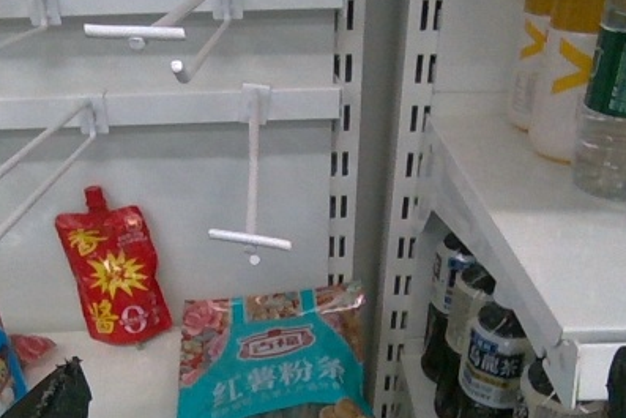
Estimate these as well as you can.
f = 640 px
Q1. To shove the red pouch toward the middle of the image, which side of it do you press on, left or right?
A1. left

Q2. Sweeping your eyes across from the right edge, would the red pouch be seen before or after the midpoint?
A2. after

